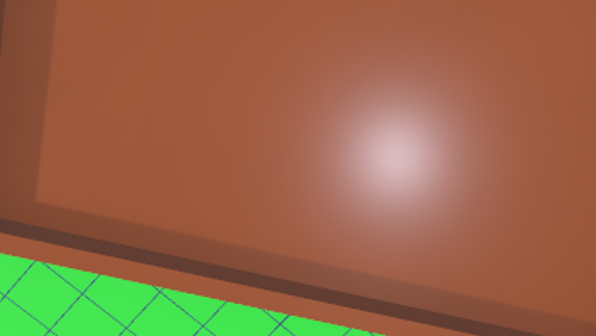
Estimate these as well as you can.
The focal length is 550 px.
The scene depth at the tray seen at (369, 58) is 16.7 cm.
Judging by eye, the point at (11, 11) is 18.3 cm from the camera.
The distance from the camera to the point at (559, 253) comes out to 17.4 cm.
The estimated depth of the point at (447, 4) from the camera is 15.8 cm.
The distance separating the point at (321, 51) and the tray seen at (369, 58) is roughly 1.5 cm.
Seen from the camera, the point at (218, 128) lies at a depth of 18.2 cm.
